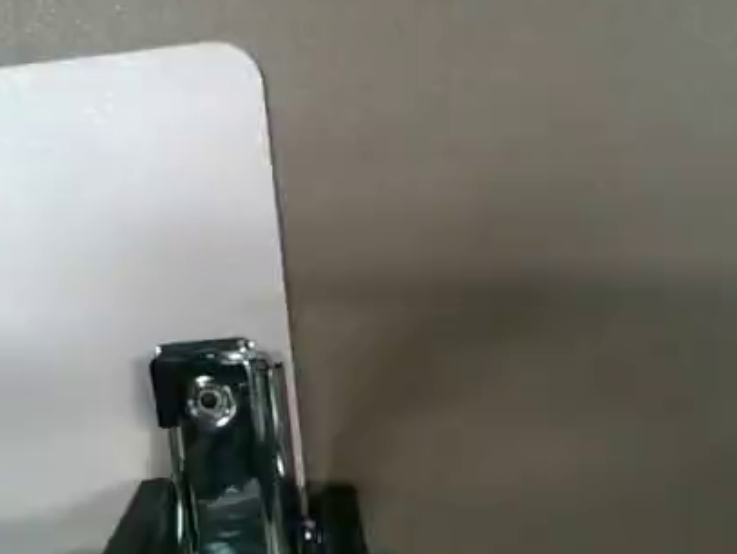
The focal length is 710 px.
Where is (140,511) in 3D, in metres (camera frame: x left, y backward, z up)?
(0.043, -0.129, -0.045)

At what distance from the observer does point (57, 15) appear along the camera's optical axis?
0.455ft

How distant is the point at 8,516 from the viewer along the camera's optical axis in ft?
0.492

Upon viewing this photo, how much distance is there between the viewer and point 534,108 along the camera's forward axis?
149mm

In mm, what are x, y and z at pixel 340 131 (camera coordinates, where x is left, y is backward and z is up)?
(6, -147, 30)

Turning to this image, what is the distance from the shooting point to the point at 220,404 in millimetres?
137

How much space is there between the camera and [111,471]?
5.92 inches

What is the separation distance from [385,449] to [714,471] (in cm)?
7.2

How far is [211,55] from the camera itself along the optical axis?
14.2cm

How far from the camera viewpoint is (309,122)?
0.478 ft

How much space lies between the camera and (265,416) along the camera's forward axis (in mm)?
138

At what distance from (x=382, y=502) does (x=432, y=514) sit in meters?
0.012

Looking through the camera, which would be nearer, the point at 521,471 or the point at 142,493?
the point at 142,493

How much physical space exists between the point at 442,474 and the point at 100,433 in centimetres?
7.6

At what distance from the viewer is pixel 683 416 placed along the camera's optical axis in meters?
0.160

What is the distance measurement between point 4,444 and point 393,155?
0.106m

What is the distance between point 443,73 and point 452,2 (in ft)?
0.046

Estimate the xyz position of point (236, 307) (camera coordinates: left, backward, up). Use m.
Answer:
(0.028, -0.148, -0.007)

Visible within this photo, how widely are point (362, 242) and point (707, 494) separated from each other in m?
0.095

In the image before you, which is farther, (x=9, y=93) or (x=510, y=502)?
(x=510, y=502)
